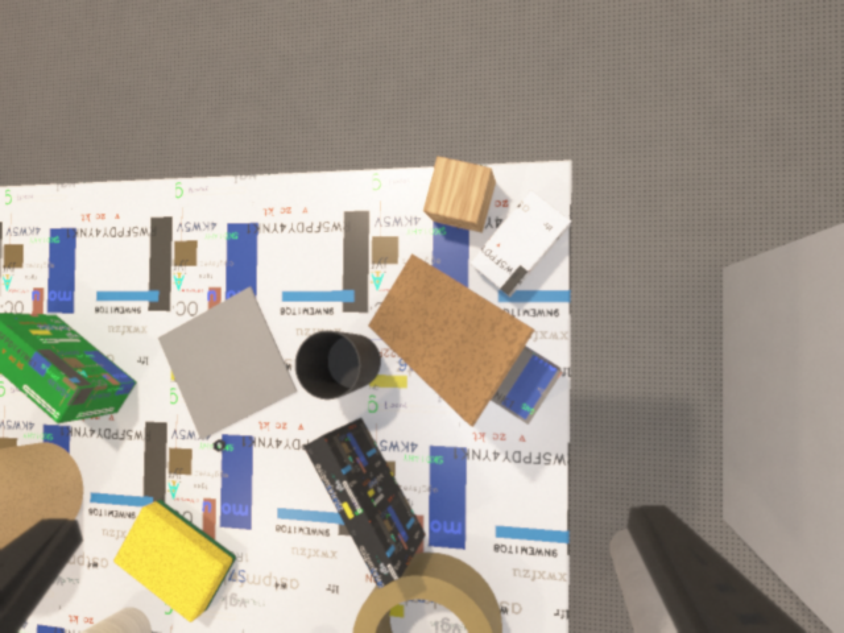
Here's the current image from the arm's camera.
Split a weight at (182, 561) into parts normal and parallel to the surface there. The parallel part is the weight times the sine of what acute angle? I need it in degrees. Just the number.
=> 0
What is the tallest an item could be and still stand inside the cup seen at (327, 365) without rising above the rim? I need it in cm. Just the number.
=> 6
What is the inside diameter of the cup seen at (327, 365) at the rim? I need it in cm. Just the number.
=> 5
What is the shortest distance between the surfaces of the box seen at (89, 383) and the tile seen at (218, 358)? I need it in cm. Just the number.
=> 4
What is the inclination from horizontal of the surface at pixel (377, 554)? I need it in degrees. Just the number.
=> 1
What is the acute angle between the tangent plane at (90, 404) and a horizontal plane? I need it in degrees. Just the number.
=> 90
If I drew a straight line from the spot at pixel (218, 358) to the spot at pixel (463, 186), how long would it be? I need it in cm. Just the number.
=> 27
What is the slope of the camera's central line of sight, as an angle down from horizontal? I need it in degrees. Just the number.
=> 78
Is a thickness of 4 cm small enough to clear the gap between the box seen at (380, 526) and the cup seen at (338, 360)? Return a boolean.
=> false
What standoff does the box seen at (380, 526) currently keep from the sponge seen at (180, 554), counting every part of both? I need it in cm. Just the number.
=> 15
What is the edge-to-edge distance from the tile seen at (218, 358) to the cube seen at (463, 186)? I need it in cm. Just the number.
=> 17
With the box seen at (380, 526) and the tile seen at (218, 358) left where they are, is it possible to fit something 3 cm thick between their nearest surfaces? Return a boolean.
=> true
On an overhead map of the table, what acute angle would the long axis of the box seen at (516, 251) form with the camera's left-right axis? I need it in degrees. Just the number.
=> 49
